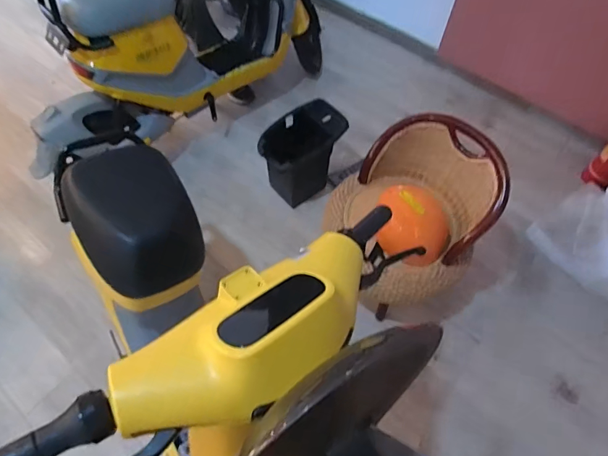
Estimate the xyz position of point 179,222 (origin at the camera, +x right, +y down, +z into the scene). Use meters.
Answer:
(-0.288, -0.012, 0.958)

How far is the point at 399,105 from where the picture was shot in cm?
213.9

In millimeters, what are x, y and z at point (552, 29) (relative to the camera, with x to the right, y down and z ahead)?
(988, -788, 1667)

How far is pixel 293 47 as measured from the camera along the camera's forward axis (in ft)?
6.65

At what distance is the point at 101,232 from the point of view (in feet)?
2.96

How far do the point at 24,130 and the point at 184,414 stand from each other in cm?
200.7

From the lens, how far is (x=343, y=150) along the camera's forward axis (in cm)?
195.7

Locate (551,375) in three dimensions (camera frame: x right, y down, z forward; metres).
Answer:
(0.868, 0.519, 1.472)

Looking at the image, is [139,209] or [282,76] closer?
[139,209]

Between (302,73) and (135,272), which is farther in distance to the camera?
(302,73)

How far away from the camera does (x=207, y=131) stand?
5.949 ft

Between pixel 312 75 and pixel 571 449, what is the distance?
1873 millimetres

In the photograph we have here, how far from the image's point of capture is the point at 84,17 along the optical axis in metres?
1.33

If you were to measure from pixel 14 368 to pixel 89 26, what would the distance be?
117.1 centimetres

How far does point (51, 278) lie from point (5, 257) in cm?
23.3

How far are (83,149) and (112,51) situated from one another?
1.608ft

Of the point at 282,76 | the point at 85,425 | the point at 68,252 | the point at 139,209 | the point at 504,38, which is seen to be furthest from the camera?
the point at 282,76

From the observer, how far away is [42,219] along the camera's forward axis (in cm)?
160.5

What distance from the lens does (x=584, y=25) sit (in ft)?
5.17

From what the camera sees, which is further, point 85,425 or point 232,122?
point 232,122

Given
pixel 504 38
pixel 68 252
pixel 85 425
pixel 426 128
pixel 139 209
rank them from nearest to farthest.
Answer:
pixel 85 425
pixel 139 209
pixel 426 128
pixel 68 252
pixel 504 38

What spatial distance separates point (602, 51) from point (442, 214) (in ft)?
3.25

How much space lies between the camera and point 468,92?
2.06 metres
